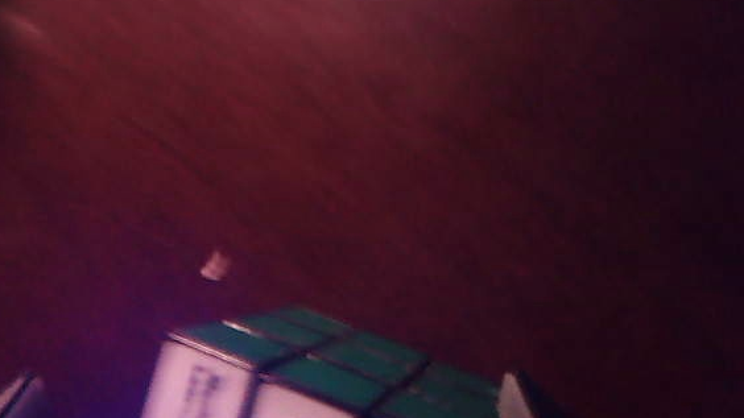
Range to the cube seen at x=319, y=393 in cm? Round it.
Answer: Roughly 9 centimeters.
